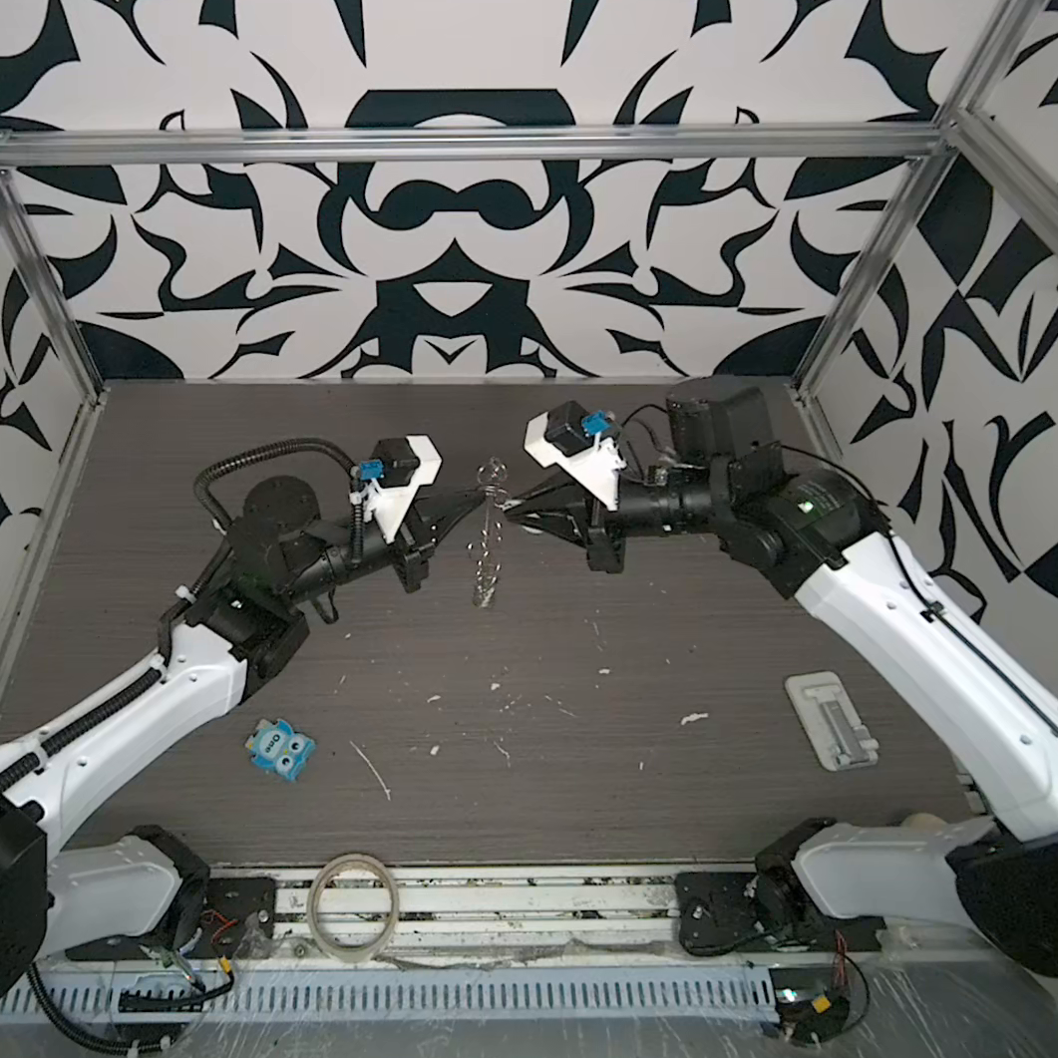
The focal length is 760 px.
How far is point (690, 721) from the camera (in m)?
0.885
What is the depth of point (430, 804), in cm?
83.3
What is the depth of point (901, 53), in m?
0.886
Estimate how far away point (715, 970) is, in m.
0.728
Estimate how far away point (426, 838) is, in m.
0.807
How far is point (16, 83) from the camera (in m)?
0.898
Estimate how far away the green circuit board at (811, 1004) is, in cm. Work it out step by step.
Edge pixels: (774, 1004), (848, 1004)
Physical size ≈ 6.8 cm
Size in pixels = 848 - 774 = 74 px
Distance from the camera = focal length * physical size / size in pixels = 760 * 6.8 / 74 = 69.8 cm
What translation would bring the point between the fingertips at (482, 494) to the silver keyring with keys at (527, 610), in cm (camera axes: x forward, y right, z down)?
27.6, 8.1, 16.3
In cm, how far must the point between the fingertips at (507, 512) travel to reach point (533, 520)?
2.5
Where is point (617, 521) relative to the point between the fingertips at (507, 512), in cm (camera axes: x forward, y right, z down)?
-7.0, 8.1, 0.2
